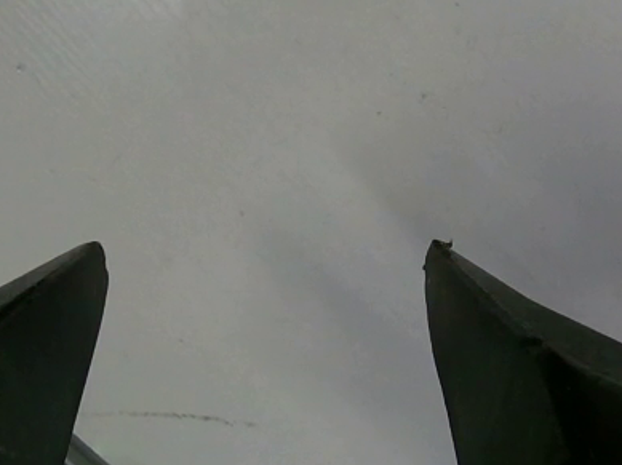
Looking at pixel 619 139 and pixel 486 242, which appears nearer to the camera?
pixel 619 139

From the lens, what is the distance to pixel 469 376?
0.381 feet

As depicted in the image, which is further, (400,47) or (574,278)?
(574,278)

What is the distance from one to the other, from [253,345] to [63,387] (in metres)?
0.167

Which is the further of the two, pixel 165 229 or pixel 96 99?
pixel 165 229

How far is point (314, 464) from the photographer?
31.2 centimetres

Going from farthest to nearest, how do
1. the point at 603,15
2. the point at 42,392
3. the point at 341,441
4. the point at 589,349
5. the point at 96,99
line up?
the point at 341,441
the point at 96,99
the point at 603,15
the point at 42,392
the point at 589,349

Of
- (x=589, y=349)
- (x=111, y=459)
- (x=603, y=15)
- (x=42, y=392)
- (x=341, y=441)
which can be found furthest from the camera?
(x=111, y=459)

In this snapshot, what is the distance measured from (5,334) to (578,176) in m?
0.202

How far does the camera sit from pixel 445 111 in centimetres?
23.0

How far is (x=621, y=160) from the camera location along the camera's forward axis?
0.228 metres

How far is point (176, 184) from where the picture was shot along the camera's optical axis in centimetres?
25.9

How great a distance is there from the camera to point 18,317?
0.336ft

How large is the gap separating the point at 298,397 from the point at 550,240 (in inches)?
5.20

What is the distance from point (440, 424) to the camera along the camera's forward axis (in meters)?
0.290

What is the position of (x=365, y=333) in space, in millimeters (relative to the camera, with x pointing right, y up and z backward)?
(23, -43, -276)

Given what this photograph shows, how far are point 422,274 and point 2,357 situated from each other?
18.7 cm

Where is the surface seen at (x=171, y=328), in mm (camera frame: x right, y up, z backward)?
(-64, -44, -291)

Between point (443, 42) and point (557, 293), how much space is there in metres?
0.109

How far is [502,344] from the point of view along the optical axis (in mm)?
98

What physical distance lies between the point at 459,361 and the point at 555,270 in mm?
145

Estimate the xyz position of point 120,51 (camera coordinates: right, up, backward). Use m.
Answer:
(-0.074, 0.071, -0.238)

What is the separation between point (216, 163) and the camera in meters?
0.252
